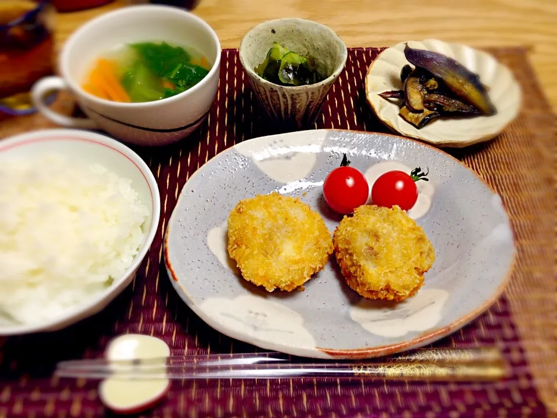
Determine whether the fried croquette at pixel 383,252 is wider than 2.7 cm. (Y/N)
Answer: Y
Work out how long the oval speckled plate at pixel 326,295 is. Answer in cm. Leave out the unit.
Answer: 22.0
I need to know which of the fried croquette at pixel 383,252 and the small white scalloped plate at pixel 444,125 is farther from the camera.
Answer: small white scalloped plate
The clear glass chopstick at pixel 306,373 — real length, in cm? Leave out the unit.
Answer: 24.8
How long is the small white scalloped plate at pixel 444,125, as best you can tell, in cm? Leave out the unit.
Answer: 11.7
